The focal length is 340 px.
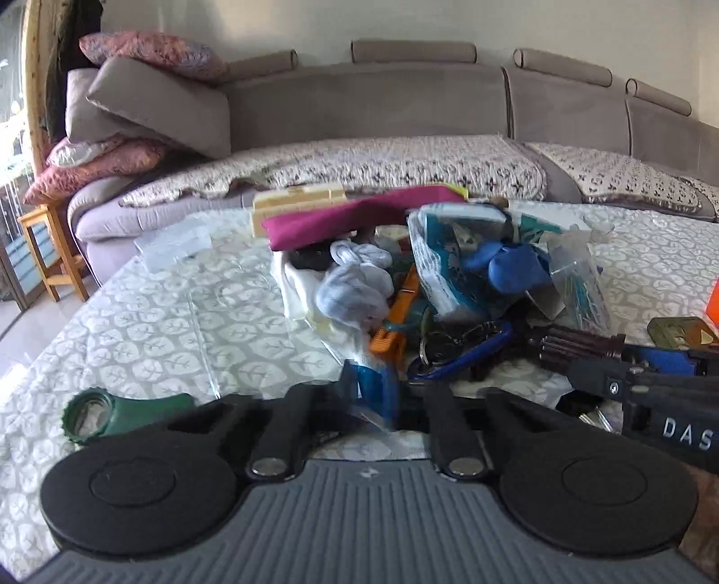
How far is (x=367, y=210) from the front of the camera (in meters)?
0.249

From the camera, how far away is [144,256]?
356 mm

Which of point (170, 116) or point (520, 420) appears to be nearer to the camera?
point (520, 420)

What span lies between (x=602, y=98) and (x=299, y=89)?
1.513 m

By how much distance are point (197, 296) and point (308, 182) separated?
59.0 cm

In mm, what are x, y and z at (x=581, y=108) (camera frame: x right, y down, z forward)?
(1047, -890, 1254)

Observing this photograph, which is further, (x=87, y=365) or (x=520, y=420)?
(x=87, y=365)

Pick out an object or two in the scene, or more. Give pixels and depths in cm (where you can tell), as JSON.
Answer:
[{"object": "blue carabiner", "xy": [459, 360]}, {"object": "green bottle opener", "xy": [117, 413]}, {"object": "maroon cloth", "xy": [360, 216], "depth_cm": 24.8}, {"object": "teal packet", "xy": [454, 265]}, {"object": "clear plastic bag", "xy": [375, 391]}]

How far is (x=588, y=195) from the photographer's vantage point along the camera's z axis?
2.573 feet

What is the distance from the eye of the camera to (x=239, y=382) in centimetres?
19.5

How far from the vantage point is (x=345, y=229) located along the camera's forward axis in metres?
0.248

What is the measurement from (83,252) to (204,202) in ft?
2.212

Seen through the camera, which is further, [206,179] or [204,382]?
[206,179]

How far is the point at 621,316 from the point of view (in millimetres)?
222

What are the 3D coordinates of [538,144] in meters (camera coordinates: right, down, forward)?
(0.692, -0.591, 1.179)

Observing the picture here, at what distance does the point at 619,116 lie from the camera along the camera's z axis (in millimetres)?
1235

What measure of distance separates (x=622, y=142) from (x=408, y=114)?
1167 mm

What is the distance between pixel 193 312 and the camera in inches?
10.14
